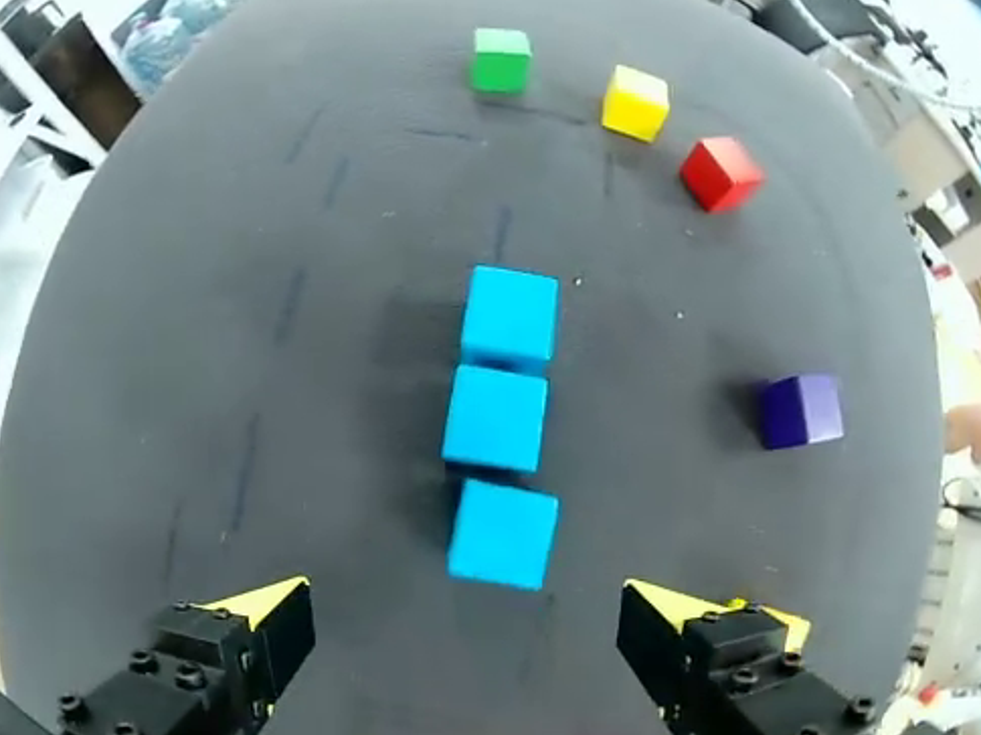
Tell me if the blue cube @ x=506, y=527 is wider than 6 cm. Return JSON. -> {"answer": false}
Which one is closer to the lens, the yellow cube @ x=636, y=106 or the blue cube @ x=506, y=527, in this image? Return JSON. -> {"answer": "blue cube"}
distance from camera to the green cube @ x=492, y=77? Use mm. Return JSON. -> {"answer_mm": 177}
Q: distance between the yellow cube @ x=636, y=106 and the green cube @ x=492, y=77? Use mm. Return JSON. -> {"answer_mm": 80}
